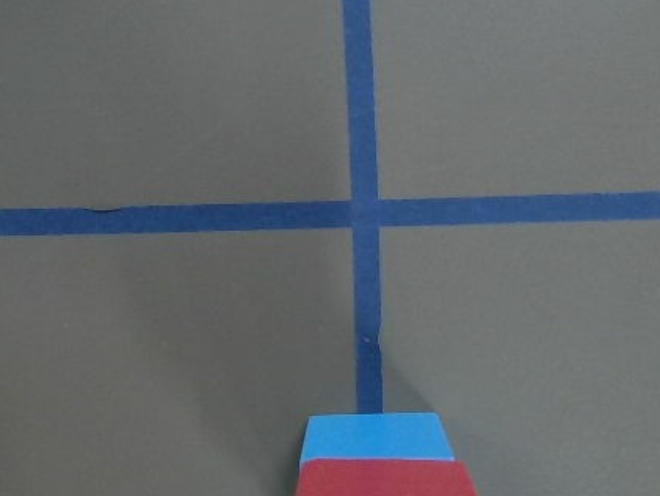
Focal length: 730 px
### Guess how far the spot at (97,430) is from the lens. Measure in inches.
10.9 in.

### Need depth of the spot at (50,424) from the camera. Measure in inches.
10.9 in.

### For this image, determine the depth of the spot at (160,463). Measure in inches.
10.9 in.

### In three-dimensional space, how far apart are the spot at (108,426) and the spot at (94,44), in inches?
5.6 in.

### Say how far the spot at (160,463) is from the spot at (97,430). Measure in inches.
1.1 in.

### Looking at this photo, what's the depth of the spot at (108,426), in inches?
10.9 in.

